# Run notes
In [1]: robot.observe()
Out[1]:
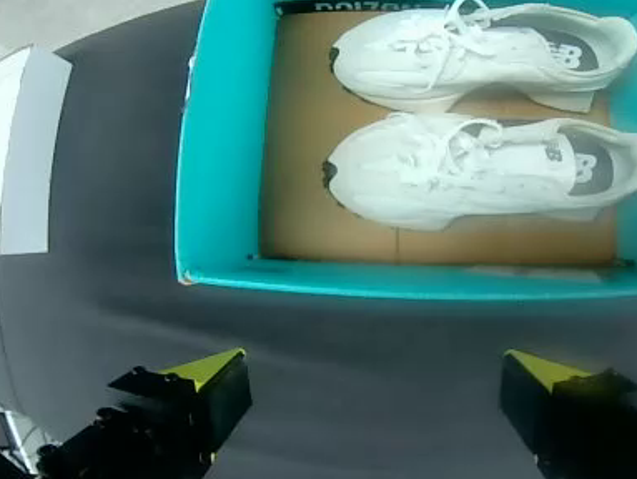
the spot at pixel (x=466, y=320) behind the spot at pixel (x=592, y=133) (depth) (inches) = 4.0
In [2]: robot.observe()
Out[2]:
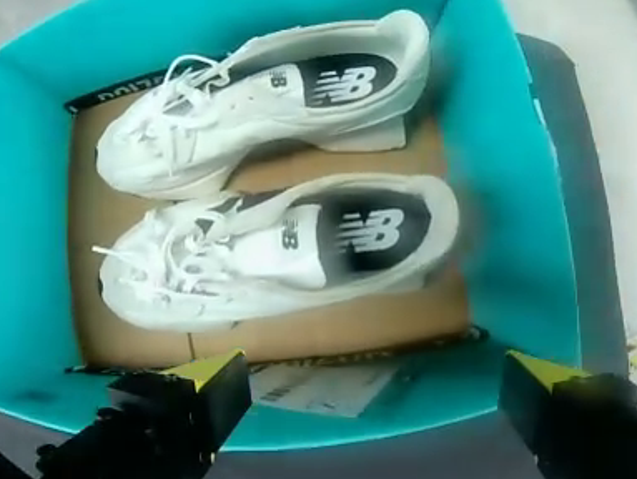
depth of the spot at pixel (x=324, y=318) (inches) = 11.7
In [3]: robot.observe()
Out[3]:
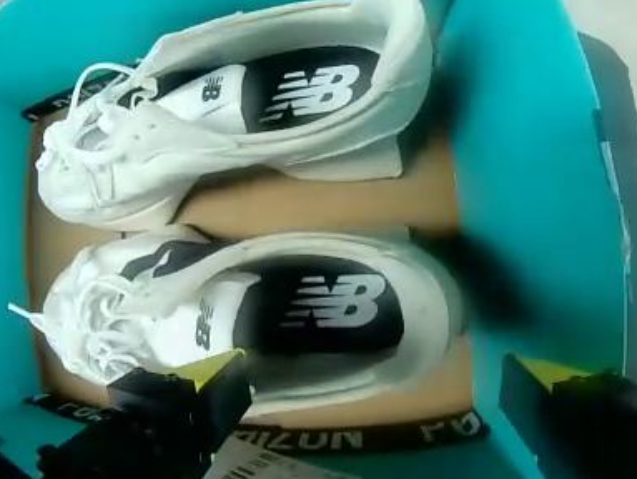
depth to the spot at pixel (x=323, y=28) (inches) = 6.1
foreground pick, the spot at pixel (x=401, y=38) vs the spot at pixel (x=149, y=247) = spot at pixel (x=401, y=38)
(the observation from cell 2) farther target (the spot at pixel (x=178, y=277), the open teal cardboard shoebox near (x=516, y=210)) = spot at pixel (x=178, y=277)
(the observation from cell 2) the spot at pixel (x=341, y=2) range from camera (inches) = 8.8
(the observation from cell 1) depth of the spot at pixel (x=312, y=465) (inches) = 14.4
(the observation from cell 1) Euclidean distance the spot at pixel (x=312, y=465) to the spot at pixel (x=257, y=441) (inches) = 2.8
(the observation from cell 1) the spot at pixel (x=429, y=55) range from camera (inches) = 9.7
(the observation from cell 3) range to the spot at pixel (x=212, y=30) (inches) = 5.7
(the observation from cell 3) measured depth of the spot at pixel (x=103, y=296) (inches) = 6.6
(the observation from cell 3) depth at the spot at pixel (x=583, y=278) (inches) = 3.5
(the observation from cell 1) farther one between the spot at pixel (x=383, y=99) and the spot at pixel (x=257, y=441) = spot at pixel (x=257, y=441)
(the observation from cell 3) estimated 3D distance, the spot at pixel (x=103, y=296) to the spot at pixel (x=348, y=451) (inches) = 6.7
